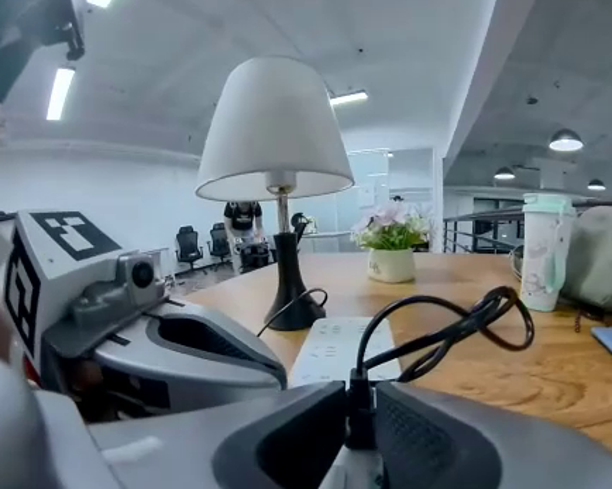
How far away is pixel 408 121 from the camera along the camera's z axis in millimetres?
3347

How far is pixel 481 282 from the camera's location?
1.218 feet

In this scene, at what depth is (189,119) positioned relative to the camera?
450.5cm

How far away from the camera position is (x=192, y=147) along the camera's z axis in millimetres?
4904

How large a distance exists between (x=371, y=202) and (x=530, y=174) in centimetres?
412.2

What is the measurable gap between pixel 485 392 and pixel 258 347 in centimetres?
18.7

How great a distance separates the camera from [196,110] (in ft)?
13.94

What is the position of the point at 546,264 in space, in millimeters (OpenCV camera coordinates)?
(352, 16, 191)

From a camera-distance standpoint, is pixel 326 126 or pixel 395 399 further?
pixel 326 126

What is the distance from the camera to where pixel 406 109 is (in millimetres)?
3265

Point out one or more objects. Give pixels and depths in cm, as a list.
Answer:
- black plug [357, 412]: 8.9 cm

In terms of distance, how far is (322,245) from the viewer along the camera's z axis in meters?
4.11

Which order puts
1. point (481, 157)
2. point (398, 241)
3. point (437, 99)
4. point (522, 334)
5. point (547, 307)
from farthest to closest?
point (481, 157) > point (437, 99) > point (398, 241) > point (547, 307) > point (522, 334)

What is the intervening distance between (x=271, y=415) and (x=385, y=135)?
4.37 m

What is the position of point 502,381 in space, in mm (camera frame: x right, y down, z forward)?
(170, 121, 113)

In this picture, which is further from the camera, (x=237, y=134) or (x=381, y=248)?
(x=381, y=248)

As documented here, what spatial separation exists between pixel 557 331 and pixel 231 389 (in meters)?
0.37

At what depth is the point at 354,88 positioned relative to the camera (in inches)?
132.04
